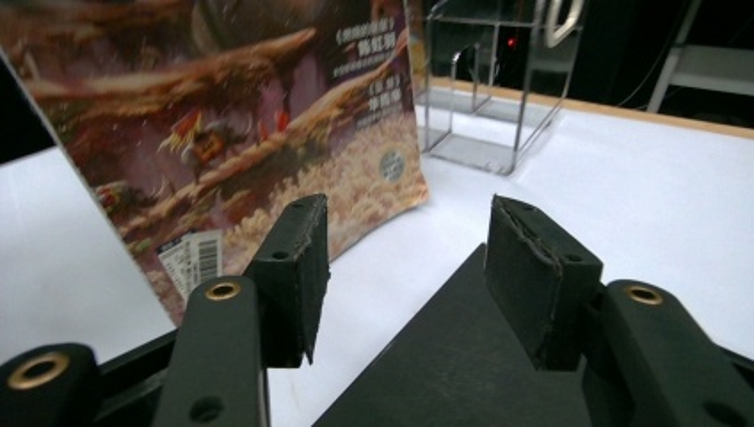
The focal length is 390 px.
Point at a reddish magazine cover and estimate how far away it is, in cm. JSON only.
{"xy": [226, 105], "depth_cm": 17.9}
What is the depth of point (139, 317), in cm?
22.9
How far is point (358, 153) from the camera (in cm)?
24.5
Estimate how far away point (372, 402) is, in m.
0.140
